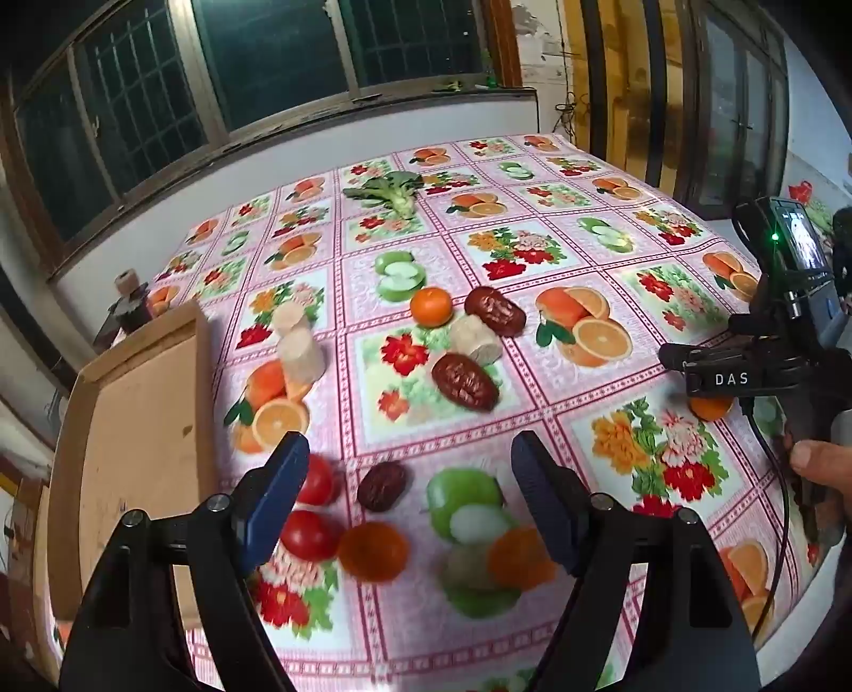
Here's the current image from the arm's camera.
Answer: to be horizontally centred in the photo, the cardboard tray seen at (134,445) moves right.
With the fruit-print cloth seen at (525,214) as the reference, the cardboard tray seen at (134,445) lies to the left in the picture.
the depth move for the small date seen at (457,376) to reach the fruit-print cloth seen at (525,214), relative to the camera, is farther
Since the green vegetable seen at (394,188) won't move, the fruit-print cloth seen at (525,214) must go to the left in the image to meet it.
